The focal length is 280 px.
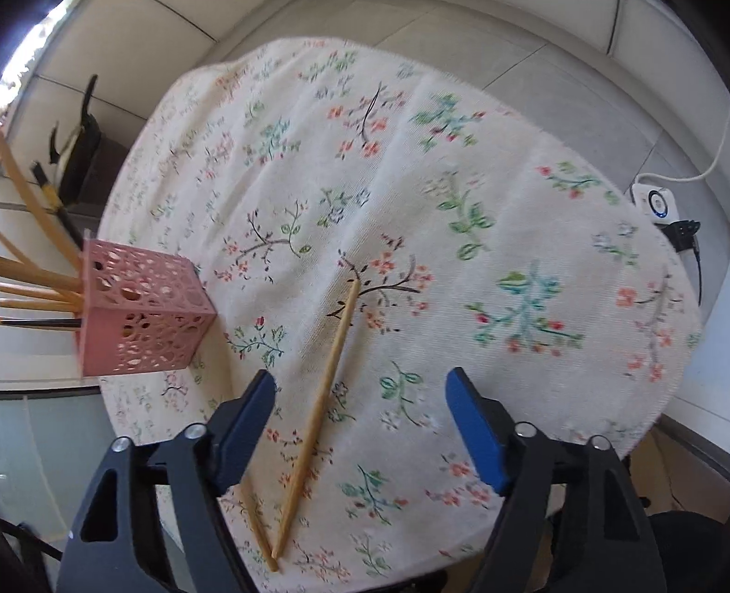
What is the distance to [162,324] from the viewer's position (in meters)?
0.150

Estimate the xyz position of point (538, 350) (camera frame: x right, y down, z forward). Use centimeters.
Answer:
(7.9, 2.4, 11.0)

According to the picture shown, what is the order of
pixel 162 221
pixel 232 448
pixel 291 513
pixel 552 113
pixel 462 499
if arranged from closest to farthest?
1. pixel 232 448
2. pixel 462 499
3. pixel 291 513
4. pixel 162 221
5. pixel 552 113

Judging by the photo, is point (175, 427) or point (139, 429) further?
point (139, 429)

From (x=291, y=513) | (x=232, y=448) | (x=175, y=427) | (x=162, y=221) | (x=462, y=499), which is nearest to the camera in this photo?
(x=232, y=448)

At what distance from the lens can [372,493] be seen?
13.3cm

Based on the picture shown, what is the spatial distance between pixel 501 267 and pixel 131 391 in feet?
1.328

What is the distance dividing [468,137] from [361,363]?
133 millimetres

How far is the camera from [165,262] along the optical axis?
179mm

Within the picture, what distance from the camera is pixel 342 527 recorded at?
138 mm

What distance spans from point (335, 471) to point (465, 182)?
17.3cm

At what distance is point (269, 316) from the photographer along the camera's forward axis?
167mm

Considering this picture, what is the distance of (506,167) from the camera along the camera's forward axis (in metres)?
0.119

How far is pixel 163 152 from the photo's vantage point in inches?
9.72

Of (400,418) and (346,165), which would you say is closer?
(400,418)

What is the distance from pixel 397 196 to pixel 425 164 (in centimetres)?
2.3

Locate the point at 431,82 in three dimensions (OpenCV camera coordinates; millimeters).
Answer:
(42, -134, 137)

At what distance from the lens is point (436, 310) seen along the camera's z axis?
0.431 feet

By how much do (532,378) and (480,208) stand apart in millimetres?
84

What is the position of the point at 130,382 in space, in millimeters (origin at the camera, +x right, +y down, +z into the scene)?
(-296, 108, 255)

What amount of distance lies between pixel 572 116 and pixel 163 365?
63.9 centimetres

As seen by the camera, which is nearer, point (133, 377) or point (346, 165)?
point (346, 165)

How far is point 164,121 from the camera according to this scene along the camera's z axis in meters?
0.268
